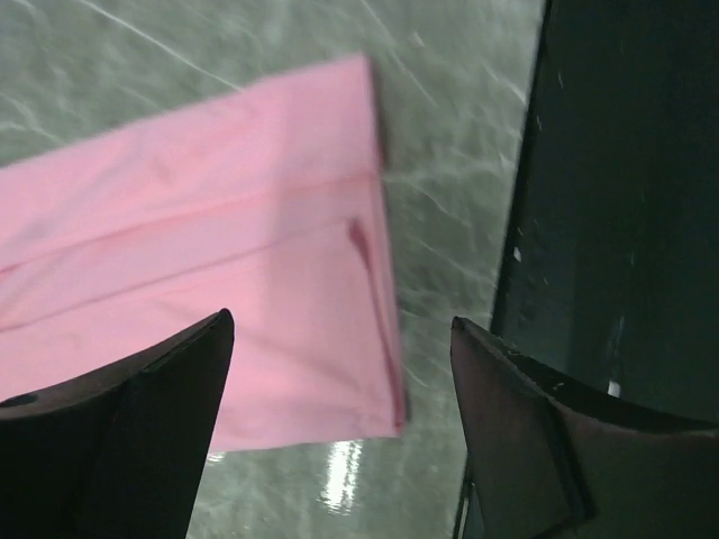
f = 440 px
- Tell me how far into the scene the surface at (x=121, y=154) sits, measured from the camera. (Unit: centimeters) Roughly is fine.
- In camera coordinates, the surface at (x=121, y=154) has a depth of 33 cm.
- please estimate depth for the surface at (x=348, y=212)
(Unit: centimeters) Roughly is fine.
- The z-distance from the camera to the surface at (x=348, y=212) is 28 cm.
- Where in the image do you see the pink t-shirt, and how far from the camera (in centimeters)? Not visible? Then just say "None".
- (x=226, y=281), 30 cm
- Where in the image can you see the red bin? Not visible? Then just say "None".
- None
